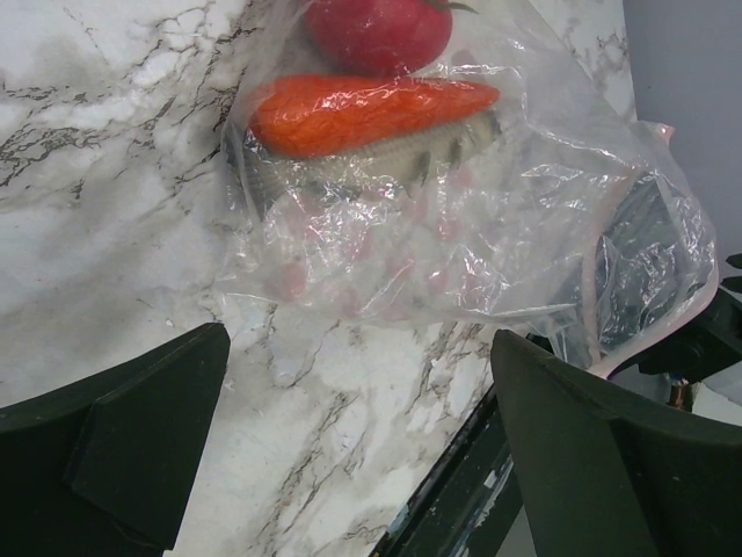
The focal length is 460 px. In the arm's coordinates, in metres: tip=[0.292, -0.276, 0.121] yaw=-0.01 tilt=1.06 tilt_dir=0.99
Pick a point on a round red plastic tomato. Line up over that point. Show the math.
Round red plastic tomato: at (375, 37)
Spot straight below the gripper: (217, 315)
Offset right in the image ≈ 0.049 m
Offset up in the image ≈ 0.128 m
Image right, in the arm's axes = (cos(yaw), sin(yaw)) = (cos(-0.01), sin(-0.01)) = (1.000, -0.010)
Image up, in the arm's axes = (-sin(yaw), cos(yaw)) = (0.010, 1.000)
Move = offset right · image right + offset up · image up = 0.049 · (1.000, -0.010) + 0.128 · (0.010, 1.000) = (0.050, 0.128) m
New position = tip + move = (0.292, -0.276) + (0.050, 0.128) = (0.342, -0.148) m
Distance to move = √(0.050² + 0.128²) = 0.137 m
Lined up already (within 0.02 m)? 0.137 ≥ 0.02, so no
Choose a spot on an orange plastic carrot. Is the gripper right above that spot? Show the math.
Orange plastic carrot: at (307, 115)
Spot straight below the gripper: (217, 315)
Offset right in the image ≈ 0.024 m
Offset up in the image ≈ 0.092 m
Image right, in the arm's axes = (cos(yaw), sin(yaw)) = (cos(-0.01), sin(-0.01)) = (1.000, -0.010)
Image up, in the arm's axes = (-sin(yaw), cos(yaw)) = (0.010, 1.000)
Move = offset right · image right + offset up · image up = 0.024 · (1.000, -0.010) + 0.092 · (0.010, 1.000) = (0.025, 0.092) m
New position = tip + move = (0.292, -0.276) + (0.025, 0.092) = (0.317, -0.184) m
Distance to move = √(0.025² + 0.092²) = 0.095 m
Lined up (within 0.02 m)? 0.095 ≥ 0.02, so no
